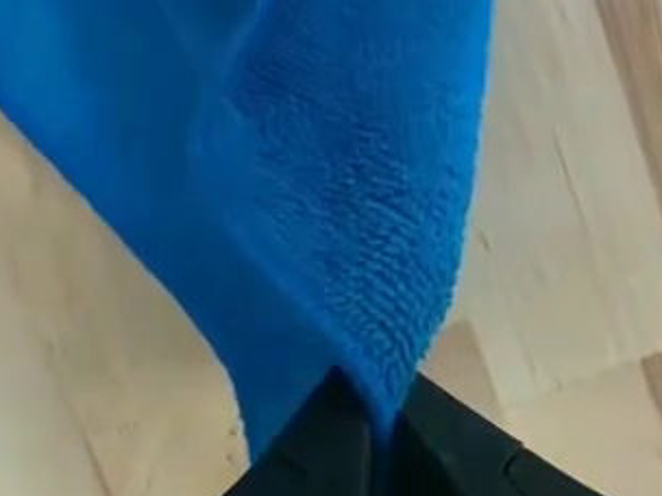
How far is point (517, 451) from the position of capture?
0.074 metres

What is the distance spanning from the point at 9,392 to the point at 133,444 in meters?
0.030

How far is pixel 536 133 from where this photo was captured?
145 millimetres

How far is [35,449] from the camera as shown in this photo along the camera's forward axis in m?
0.156

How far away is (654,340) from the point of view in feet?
0.484

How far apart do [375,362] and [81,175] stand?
0.256ft

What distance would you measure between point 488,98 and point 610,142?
0.026 m

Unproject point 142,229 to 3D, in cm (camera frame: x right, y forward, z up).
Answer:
(-3.8, 14.4, 0.4)

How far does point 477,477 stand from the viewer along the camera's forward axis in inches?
2.71

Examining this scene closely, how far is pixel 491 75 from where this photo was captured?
0.472ft

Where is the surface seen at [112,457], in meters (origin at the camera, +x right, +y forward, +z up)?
(-0.048, 0.155, -0.047)

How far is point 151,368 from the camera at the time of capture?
0.153 m

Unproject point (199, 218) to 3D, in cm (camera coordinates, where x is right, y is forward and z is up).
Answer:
(-2.6, 13.9, 0.6)

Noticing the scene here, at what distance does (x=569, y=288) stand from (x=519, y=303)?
0.42 inches

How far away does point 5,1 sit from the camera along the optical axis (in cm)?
14.3

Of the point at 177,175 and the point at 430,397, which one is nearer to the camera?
the point at 430,397

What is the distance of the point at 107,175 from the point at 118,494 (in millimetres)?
71

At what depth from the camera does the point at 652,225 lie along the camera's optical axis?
5.72 inches

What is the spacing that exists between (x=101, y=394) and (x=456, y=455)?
103 mm

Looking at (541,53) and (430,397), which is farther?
(541,53)
